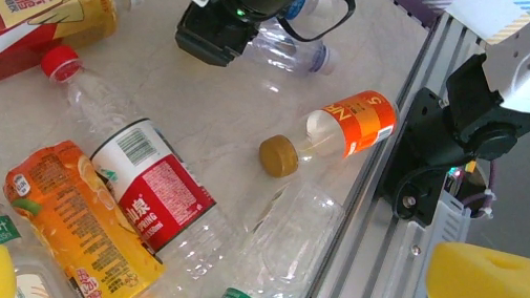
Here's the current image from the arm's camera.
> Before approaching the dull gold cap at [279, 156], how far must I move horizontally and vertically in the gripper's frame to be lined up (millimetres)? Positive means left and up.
-60, -140
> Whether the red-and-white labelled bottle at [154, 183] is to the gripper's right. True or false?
false
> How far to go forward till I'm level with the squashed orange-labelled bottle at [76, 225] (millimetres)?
150
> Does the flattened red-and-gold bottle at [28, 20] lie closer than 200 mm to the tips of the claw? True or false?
false
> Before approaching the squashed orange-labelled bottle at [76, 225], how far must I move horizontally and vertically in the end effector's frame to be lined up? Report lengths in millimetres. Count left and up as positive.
96, -121
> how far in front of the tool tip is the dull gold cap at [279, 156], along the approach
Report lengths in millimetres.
266
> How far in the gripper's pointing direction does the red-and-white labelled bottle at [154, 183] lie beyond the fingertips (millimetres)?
188
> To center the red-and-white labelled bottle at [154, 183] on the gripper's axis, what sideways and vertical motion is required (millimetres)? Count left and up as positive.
47, -113
